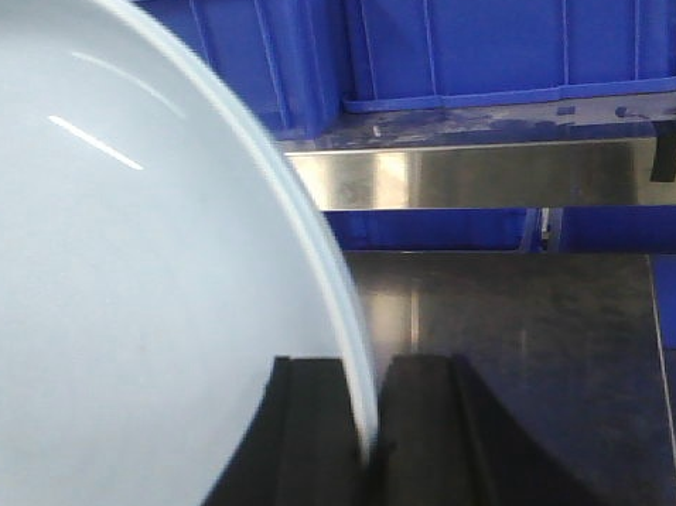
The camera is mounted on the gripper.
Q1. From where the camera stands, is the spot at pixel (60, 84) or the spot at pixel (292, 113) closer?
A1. the spot at pixel (60, 84)

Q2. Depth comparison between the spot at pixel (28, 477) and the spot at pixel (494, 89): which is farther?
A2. The more distant is the spot at pixel (494, 89).

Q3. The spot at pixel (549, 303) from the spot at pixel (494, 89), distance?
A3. I'd say 270 millimetres.

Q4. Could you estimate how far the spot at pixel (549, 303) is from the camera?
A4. I'd say 527 millimetres.

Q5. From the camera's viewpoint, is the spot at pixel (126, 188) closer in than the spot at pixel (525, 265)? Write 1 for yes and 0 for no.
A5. 1

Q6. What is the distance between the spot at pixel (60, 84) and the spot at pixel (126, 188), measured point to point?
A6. My estimate is 23 millimetres.

